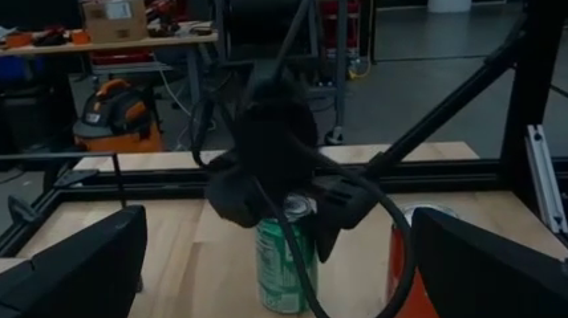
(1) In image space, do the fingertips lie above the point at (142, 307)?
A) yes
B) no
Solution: A)
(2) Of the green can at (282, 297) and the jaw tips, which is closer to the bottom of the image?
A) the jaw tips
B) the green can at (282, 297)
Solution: B)
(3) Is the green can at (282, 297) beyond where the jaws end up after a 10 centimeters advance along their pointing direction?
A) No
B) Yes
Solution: B)
